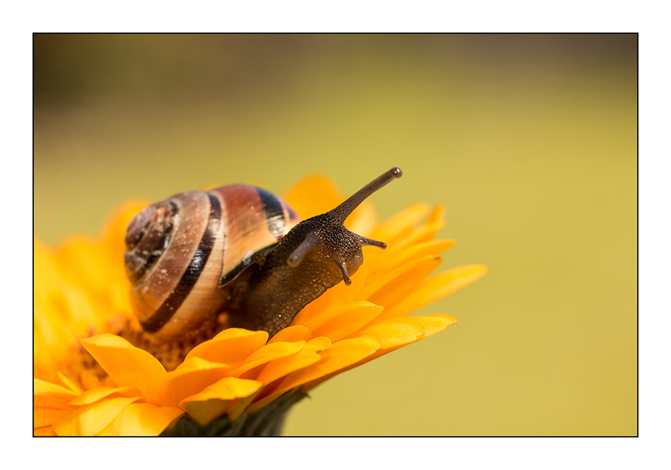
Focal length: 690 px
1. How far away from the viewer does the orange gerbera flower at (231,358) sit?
That's 0.081 meters.
